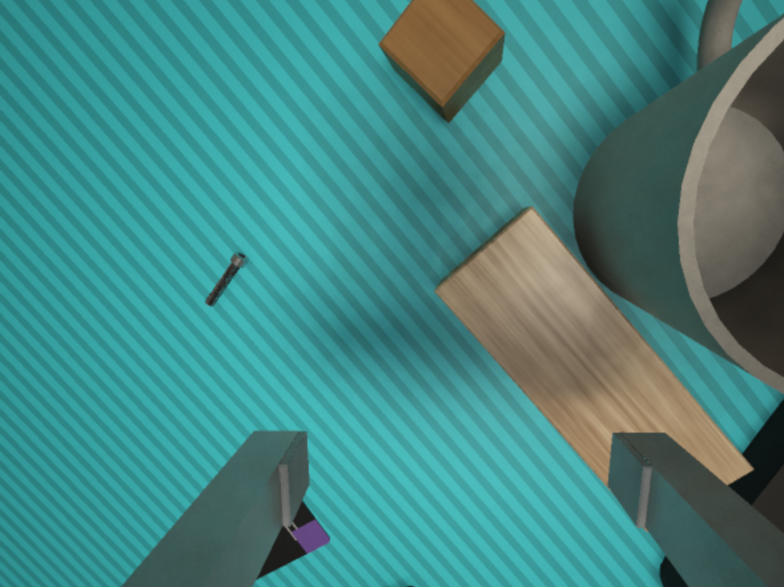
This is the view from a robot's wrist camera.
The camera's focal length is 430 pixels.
How far ahead of your fingertips is the bolt at (226, 277), counting only the way the gripper faces?
A. 168 mm
B. 284 mm
C. 99 mm
D. 58 mm
Answer: C
Work out how the tool tip must move in its own frame to touch the block at (575, 349).
A. left: 50 mm, up: 19 mm and forward: 51 mm
B. right: 50 mm, up: 19 mm and forward: 51 mm
Answer: B
From the fingertips, how far forward (along the gripper axis) is the cube at (443, 49)?
A. 110 mm
B. 55 mm
Answer: B
depth from camera for the mug at (744, 200)
A. 380 mm
B. 85 mm
C. 179 mm
D. 805 mm
Answer: C
The bolt at (226, 277), relative to the gripper: left side or right side?
A. left
B. right
Answer: A
left or right of the gripper, the mug at (744, 200)?
A. left
B. right
Answer: B
What's the distance from my viewpoint to the point at (109, 32)?
A. 202 mm
B. 300 mm
Answer: A
Is the point at (479, 551) positioned less than 270 mm from the arm's fingertips?
A. No
B. Yes
Answer: B
